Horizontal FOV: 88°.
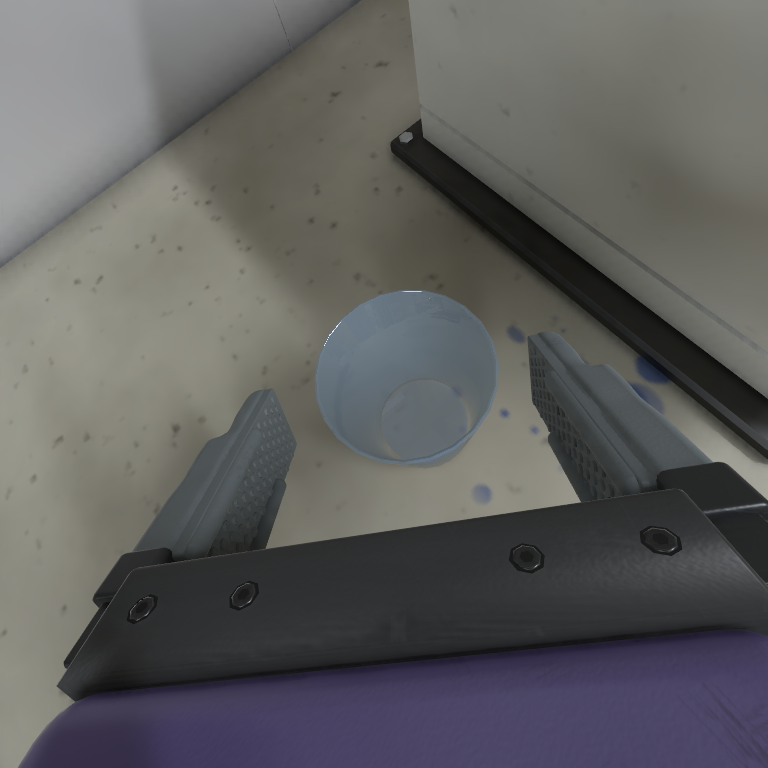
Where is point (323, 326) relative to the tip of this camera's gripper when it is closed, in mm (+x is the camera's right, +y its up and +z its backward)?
(-52, 47, -144)

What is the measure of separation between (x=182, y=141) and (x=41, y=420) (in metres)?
0.289

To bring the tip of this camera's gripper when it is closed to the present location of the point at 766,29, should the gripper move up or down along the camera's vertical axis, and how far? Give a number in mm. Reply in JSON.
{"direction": "up", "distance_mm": 113}

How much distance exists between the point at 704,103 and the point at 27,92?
1.491ft

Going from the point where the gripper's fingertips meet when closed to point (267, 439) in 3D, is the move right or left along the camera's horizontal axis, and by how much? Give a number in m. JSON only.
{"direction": "left", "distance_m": 0.048}

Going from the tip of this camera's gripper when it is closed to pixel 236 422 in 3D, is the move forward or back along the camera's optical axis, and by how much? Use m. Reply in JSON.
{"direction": "back", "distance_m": 0.019}

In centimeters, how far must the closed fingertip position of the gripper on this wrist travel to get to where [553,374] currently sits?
5.7

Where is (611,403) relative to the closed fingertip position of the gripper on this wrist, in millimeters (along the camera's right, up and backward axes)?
(48, -1, 57)

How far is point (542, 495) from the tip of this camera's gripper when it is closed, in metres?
0.132

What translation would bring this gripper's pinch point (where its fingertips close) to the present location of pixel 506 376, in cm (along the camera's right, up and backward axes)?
(7.2, 0.9, -10.6)

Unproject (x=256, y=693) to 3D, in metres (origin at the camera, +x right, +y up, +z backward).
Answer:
(-0.016, -0.038, -0.049)

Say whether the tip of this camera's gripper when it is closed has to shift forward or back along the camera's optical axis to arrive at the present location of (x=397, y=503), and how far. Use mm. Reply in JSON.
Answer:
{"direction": "forward", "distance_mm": 94}

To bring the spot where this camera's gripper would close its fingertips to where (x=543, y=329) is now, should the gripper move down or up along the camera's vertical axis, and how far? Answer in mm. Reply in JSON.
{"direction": "up", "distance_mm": 40}

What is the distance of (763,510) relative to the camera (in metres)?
0.064

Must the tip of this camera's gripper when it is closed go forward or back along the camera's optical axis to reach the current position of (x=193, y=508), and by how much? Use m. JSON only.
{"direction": "back", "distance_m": 0.054}

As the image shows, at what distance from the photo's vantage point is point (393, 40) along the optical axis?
1.256ft

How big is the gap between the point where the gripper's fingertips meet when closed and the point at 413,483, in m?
0.112

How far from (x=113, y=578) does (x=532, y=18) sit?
25.9cm

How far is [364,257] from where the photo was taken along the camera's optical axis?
31.0 centimetres

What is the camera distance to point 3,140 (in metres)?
0.328
